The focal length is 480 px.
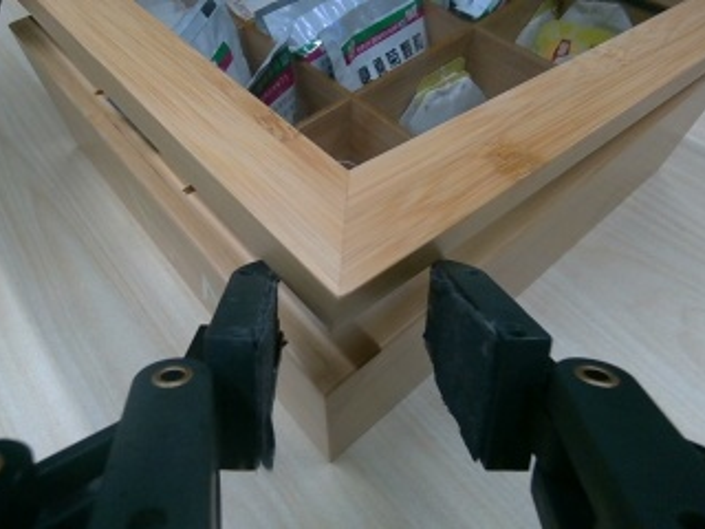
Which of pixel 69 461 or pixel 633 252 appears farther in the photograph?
pixel 633 252

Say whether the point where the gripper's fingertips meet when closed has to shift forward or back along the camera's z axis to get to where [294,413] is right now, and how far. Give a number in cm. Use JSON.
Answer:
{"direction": "forward", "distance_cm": 6.0}

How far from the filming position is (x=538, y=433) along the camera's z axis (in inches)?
2.95

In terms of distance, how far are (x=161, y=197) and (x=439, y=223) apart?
0.093m

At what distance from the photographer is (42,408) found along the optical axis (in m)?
0.181

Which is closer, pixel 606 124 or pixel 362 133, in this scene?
pixel 606 124

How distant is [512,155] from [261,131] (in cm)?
5.9

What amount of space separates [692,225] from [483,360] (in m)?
0.223

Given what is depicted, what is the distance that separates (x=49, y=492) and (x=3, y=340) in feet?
0.591

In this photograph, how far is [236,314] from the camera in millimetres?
75

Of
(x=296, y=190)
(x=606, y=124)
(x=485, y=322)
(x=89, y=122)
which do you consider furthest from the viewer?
(x=89, y=122)

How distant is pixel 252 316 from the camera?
0.242ft

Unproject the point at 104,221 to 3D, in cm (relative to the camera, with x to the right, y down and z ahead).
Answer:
(-12.8, -2.2, 23.6)

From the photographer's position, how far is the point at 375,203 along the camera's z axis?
97 millimetres

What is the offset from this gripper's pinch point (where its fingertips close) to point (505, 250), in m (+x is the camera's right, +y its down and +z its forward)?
(0.043, -0.010, 0.024)

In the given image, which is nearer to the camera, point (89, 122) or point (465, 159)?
point (465, 159)

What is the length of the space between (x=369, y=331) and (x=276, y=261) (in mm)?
26

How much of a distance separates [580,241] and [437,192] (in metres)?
0.163

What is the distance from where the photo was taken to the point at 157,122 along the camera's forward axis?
0.116m

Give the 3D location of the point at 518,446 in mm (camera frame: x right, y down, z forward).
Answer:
(26, 29, 78)

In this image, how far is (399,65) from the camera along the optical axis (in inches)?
8.12

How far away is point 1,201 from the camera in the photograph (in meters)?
0.242

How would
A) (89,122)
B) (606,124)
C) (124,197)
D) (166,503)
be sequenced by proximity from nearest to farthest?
(166,503) → (606,124) → (89,122) → (124,197)

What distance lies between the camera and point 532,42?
0.235 m

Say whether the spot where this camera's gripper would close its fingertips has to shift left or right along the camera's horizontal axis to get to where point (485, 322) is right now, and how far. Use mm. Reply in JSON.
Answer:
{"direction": "right", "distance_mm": 21}

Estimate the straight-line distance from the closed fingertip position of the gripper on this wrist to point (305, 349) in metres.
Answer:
0.019

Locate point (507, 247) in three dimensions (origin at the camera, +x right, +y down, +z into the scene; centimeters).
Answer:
(4.3, -0.5, 13.9)
